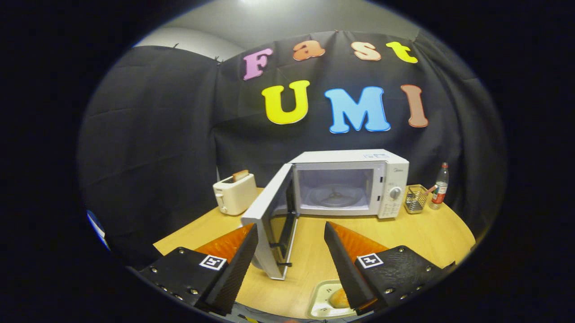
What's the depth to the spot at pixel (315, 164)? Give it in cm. 43.5
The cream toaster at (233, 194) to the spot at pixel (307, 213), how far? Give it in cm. 31.1
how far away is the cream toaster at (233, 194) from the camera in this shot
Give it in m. 0.564
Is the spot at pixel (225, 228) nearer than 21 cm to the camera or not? no
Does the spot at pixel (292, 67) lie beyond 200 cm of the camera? no
